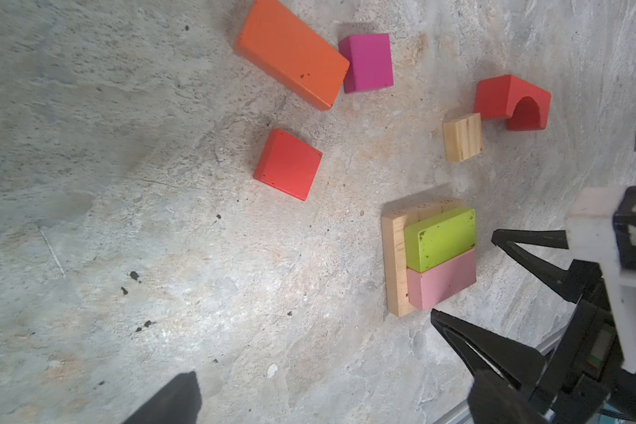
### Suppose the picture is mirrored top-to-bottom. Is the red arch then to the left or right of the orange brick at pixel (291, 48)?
Right

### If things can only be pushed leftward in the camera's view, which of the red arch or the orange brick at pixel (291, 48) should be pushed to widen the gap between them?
The orange brick

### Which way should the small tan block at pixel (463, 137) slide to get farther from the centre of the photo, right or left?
Right

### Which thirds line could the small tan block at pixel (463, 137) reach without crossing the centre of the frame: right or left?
Right

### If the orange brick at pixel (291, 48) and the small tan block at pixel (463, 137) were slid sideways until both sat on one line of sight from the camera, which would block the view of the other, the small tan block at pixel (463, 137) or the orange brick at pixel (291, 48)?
The orange brick

